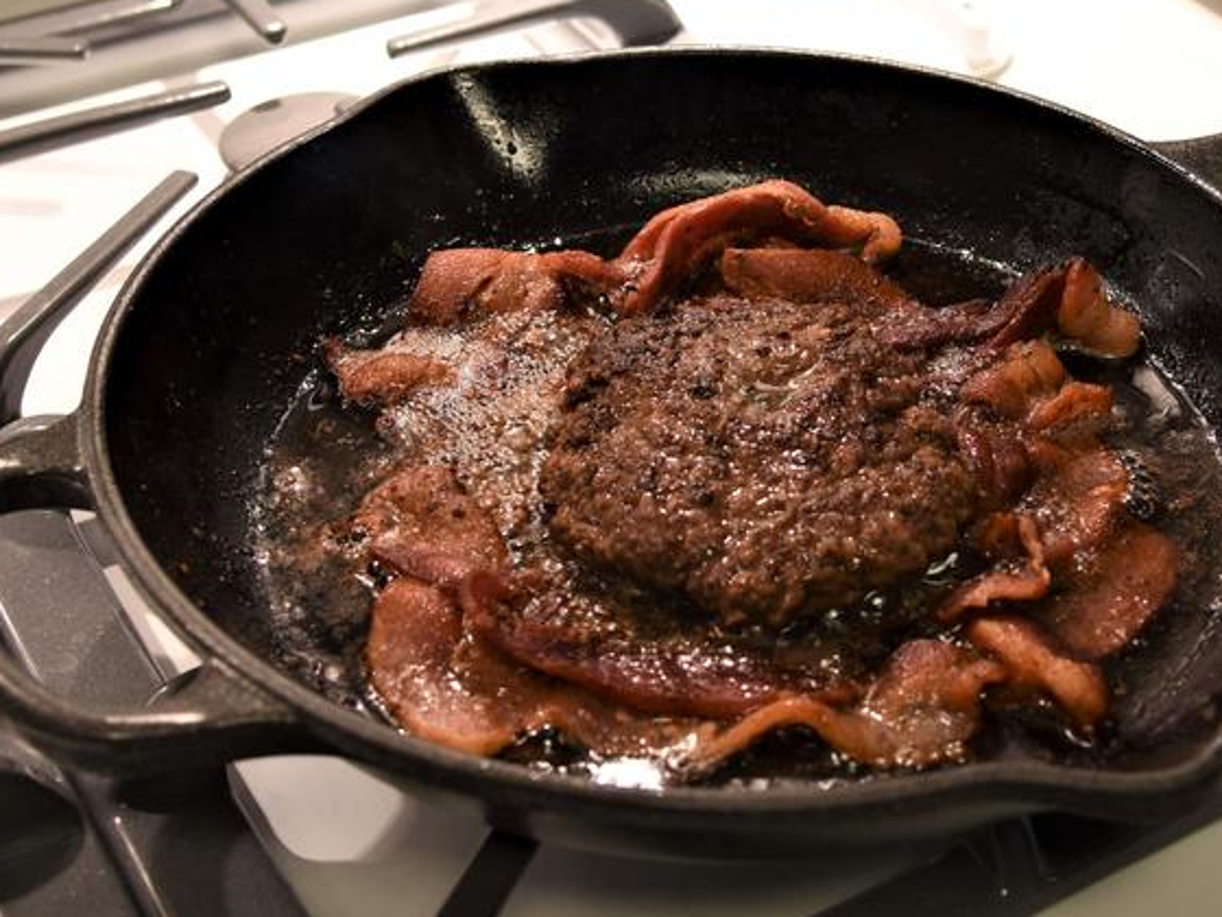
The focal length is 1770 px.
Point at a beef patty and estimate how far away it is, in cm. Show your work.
Pixel: (758, 459)
Opposite edges: (553, 442), (972, 477)
Size in pixels = √((972 - 553)² + (477 - 442)²) = 420 px
Real size ≈ 9.8 cm
Distance from the camera = focal length × real size / size in pixels = 1770 × 9.8 / 420 = 41.3 cm
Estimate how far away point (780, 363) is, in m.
0.43
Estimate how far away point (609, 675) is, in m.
0.38
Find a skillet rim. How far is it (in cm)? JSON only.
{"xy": [777, 798], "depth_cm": 31.8}
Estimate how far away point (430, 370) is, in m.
0.46
